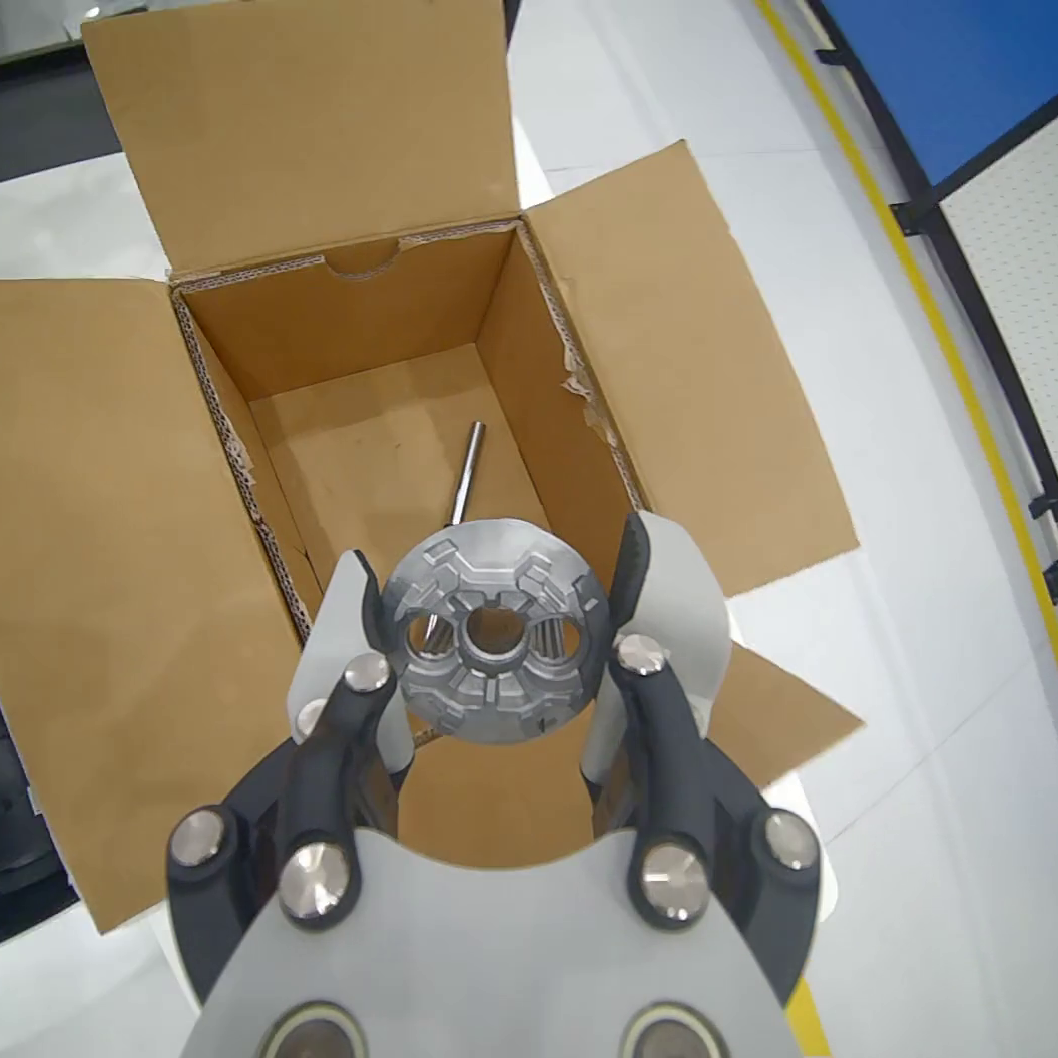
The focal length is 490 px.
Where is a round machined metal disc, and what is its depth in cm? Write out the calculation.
Location: (497, 618)
Edge pixels: (489, 520), (506, 743)
Apparent size = √((506 - 489)² + (743 - 520)²) = 224 px
Real size ≈ 5.0 cm
Depth = focal length × real size / apparent size = 490 × 5.0 / 224 = 10.9 cm
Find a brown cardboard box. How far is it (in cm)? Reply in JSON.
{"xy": [158, 468], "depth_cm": 23.9}
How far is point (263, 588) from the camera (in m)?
0.254
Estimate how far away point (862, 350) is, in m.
1.545
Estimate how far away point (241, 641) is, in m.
0.241
